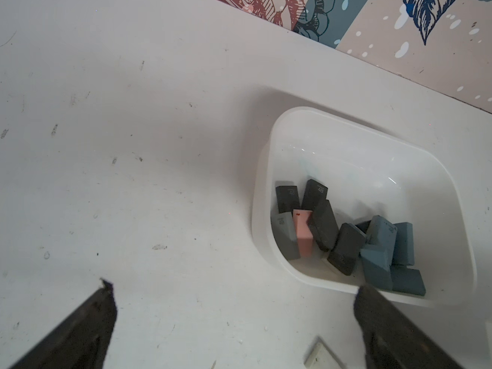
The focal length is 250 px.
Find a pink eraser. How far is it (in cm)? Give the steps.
Pixel: (304, 236)
Endpoints: (302, 209), (303, 256)
Size in pixels = √((303 − 302)² + (256 − 209)²) = 47 px
True size ≈ 4.8 cm
Distance = focal length × true size ÷ size in pixels = 250 × 4.8 ÷ 47 = 25.5 cm
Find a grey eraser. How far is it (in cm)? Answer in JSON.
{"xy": [404, 258], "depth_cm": 28.3}
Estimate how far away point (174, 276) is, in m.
0.24
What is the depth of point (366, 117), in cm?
39.0
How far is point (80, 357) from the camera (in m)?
0.08
